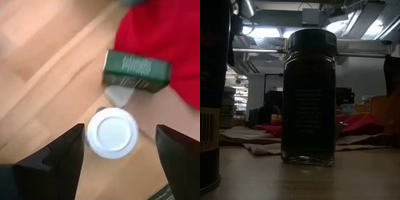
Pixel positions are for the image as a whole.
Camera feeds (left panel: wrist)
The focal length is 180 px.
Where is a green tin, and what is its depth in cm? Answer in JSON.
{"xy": [136, 70], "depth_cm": 21.9}
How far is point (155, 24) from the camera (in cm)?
27.0
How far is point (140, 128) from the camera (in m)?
0.264
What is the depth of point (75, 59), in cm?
28.0
